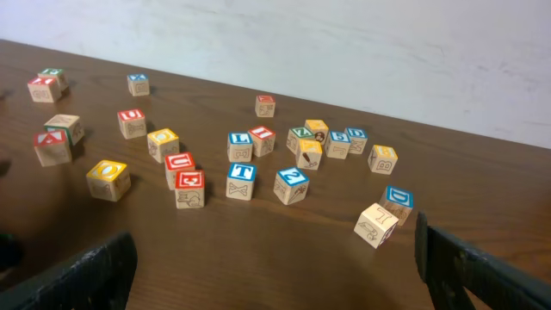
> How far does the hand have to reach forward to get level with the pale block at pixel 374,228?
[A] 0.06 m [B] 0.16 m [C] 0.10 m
[B]
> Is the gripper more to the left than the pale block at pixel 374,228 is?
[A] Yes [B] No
[A]
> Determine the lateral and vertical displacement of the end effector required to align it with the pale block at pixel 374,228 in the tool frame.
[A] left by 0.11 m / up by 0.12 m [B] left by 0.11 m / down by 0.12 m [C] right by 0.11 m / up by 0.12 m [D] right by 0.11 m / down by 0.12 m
[D]
